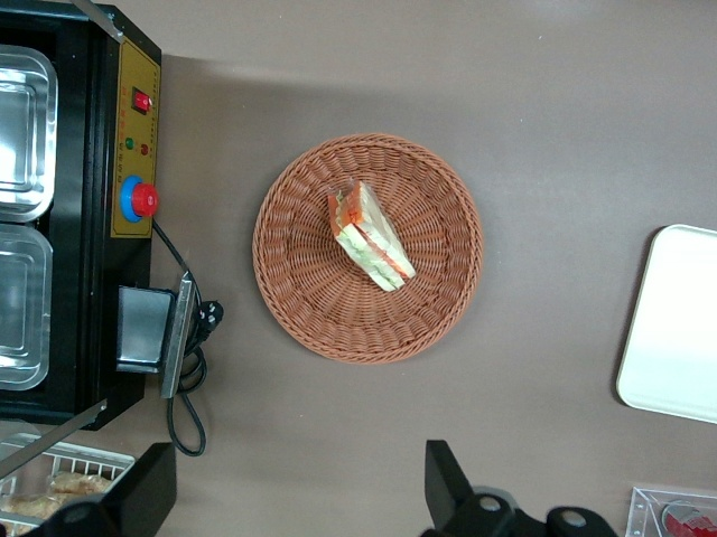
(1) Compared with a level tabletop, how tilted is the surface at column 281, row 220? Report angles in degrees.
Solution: 53 deg
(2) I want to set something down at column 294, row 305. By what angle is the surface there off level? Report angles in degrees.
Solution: 49 deg
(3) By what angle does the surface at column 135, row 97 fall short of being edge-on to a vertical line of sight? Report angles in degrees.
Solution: 1 deg
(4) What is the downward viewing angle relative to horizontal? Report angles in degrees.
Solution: 87 deg
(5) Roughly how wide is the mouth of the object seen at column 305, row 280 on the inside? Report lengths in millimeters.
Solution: 273 millimeters
